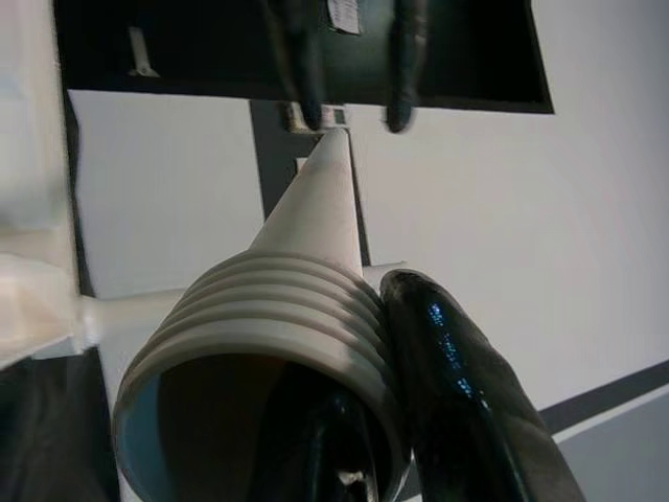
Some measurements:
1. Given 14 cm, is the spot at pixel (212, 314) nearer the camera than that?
yes
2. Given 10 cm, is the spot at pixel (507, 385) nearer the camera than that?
yes
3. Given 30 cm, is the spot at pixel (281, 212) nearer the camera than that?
yes
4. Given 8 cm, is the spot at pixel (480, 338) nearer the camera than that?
yes
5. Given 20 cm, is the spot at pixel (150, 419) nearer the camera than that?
yes
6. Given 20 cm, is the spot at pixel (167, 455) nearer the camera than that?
yes
